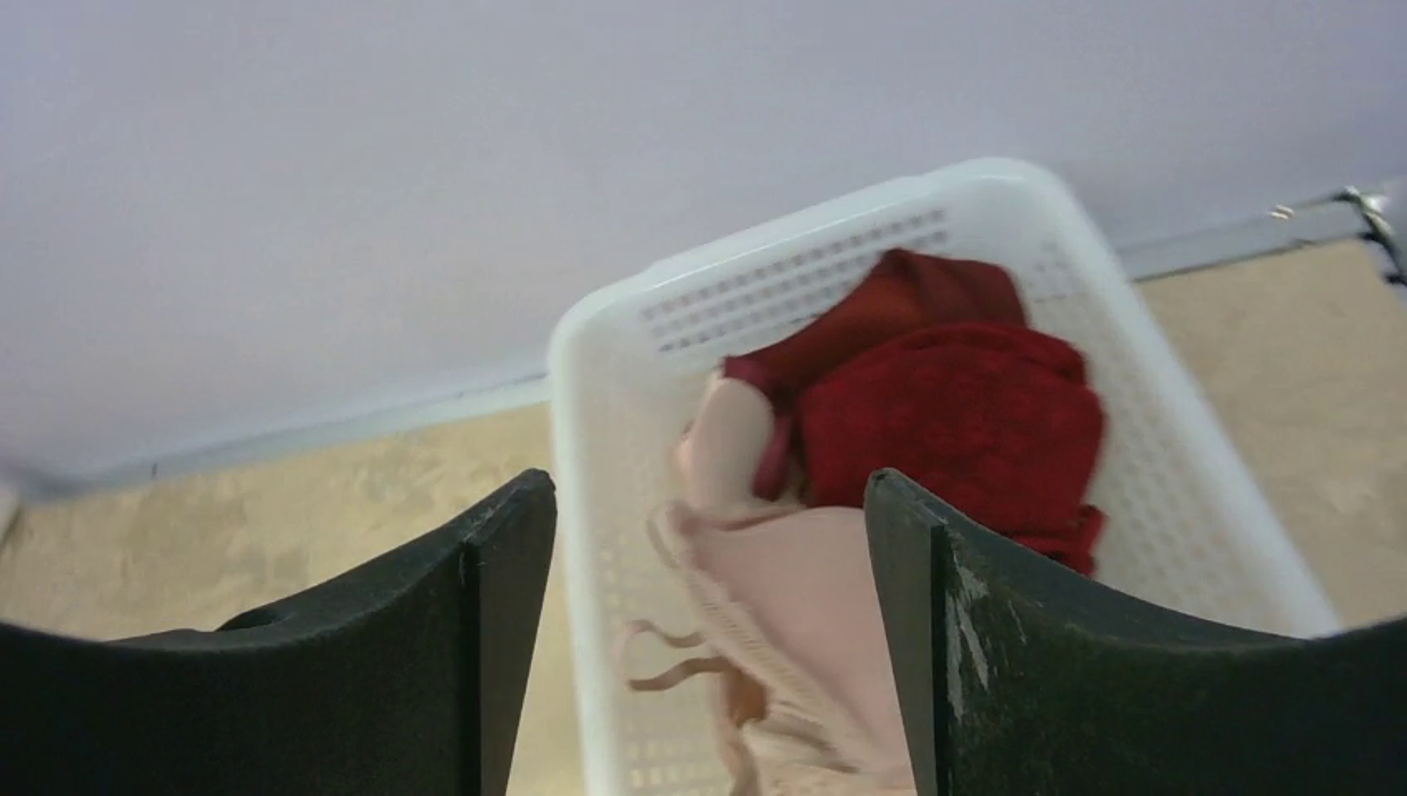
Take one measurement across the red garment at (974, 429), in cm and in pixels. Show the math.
Physical size ≈ 12.7 cm
Edges: (809, 388), (1095, 460)
Apparent size = √((1095 − 809)² + (460 − 388)²) = 295 px
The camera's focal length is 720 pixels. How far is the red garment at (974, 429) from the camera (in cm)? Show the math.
Depth = focal length × physical size ÷ apparent size = 720 × 12.7 ÷ 295 = 31.0 cm
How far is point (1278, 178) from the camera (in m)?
0.397
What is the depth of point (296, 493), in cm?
51.4
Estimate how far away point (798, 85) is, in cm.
32.5
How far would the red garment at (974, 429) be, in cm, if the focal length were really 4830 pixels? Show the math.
Depth = focal length × physical size ÷ apparent size = 4830 × 12.7 ÷ 295 = 207.9 cm
